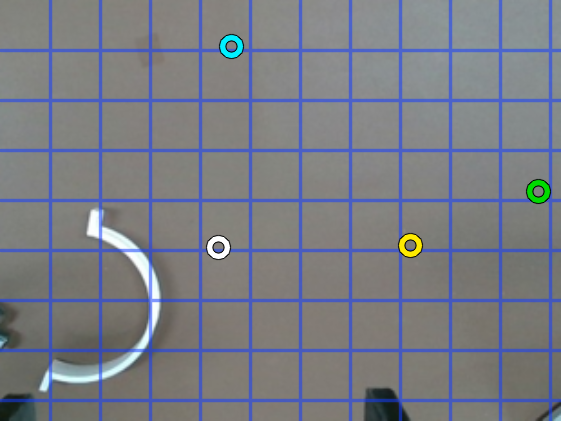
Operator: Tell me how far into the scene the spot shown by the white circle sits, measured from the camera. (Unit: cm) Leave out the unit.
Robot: 57
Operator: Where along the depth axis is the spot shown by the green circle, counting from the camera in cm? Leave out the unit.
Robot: 59
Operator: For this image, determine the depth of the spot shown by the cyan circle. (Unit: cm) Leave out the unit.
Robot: 54
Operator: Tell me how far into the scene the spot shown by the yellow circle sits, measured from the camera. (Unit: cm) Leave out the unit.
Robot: 58
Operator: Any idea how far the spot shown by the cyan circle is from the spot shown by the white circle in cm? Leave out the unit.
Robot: 20
